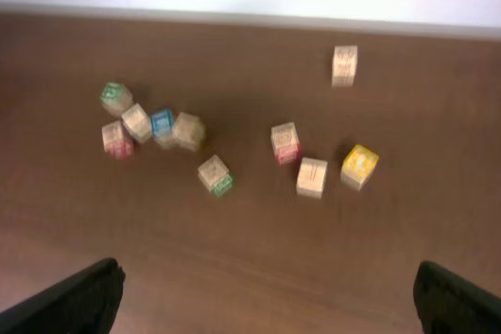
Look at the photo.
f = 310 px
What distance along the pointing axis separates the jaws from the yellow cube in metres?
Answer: The yellow cube: 0.250 m.
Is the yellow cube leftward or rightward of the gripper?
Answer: Should be right.
